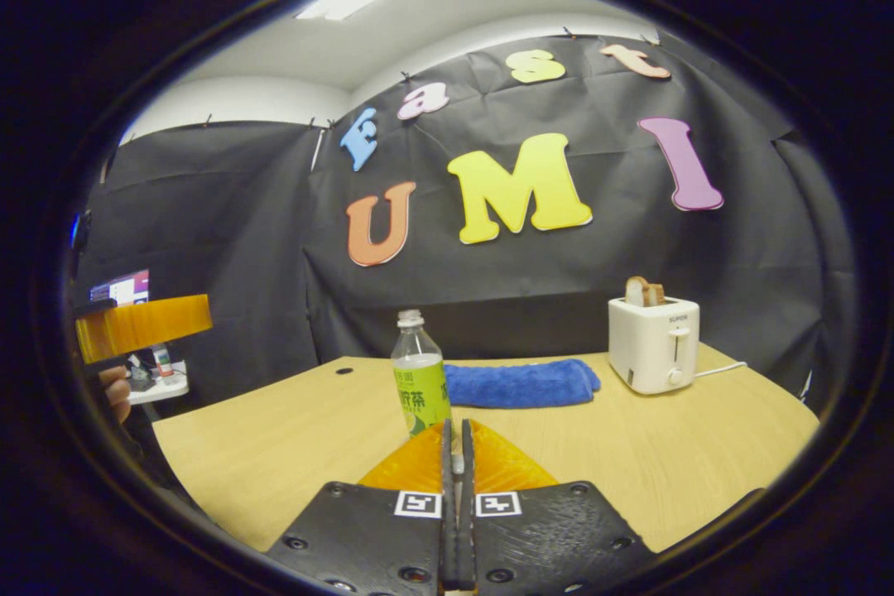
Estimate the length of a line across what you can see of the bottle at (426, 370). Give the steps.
True span: about 5.8 cm
Edges: (394, 376), (444, 367)
Span in pixels = sqrt((444 - 394)^2 + (376 - 367)^2) = 51 px
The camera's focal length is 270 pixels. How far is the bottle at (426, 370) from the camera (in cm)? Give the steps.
Depth = focal length * true span / span in pixels = 270 * 5.8 / 51 = 30.7 cm
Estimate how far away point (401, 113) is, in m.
0.806
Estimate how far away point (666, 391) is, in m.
0.313
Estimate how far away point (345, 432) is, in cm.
37.1
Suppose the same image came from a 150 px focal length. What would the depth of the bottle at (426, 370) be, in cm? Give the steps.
Depth = focal length * true span / span in pixels = 150 * 5.8 / 51 = 17.1 cm
